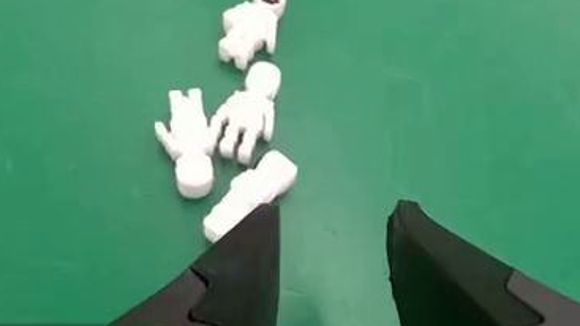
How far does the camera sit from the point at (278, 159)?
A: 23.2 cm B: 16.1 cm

B

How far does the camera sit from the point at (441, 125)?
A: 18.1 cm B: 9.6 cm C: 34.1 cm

A

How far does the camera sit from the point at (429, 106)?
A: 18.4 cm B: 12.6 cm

A

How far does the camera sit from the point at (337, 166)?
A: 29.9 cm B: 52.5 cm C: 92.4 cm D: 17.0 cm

D

